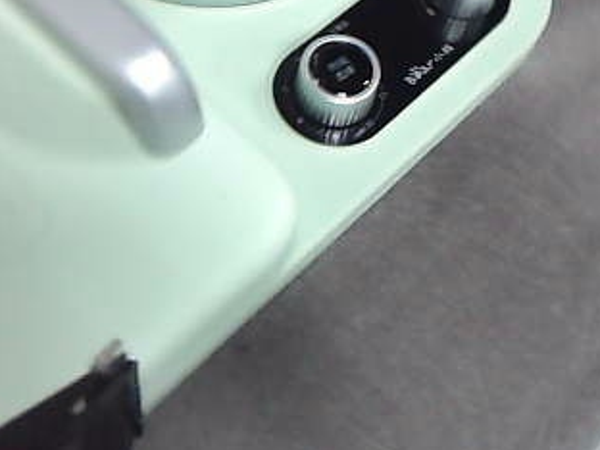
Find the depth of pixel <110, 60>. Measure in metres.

0.282 m

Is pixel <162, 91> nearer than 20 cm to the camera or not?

no

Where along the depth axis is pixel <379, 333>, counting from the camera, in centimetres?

38.9 cm

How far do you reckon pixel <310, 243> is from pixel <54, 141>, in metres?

0.099 m

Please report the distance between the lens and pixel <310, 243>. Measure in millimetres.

339 mm

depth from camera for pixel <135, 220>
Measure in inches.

11.8 in

